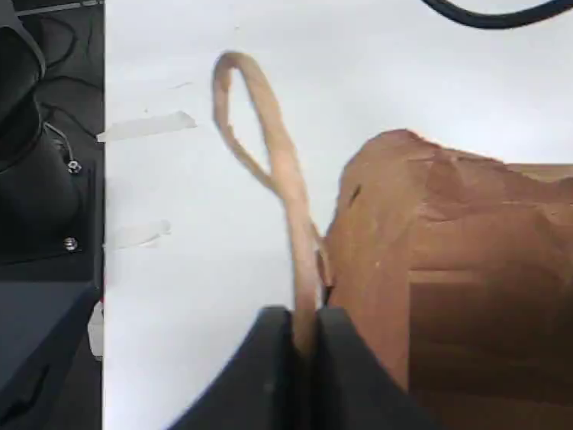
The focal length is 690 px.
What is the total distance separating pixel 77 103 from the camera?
1739mm

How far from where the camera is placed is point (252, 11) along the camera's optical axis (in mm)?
679

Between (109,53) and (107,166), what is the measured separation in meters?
0.139

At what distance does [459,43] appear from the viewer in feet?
2.087

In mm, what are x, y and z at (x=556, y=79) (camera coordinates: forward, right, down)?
(603, 237, -119)

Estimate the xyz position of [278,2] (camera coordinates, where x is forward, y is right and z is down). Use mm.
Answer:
(683, -8, -211)

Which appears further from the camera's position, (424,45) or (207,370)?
(424,45)

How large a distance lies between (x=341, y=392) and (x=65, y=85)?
71.88 inches

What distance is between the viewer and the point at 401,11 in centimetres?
66.8

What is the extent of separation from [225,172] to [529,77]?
0.921 ft

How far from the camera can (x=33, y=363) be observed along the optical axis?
1.571 ft

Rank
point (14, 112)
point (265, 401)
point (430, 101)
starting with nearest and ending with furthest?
point (265, 401), point (14, 112), point (430, 101)

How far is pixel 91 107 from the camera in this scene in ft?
5.660

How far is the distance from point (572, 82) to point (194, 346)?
1.289ft

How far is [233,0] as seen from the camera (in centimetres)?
69.0

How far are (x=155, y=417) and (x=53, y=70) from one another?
1.558m

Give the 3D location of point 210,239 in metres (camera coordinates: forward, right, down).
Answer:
(0.524, -0.057, 0.018)

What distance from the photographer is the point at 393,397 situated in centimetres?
8.5

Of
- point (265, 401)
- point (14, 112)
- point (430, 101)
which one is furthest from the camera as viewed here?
point (430, 101)

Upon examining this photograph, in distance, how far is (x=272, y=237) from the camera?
1.710ft

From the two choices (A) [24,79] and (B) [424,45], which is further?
(B) [424,45]

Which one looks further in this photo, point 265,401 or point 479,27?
point 479,27

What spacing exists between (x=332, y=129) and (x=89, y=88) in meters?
1.329
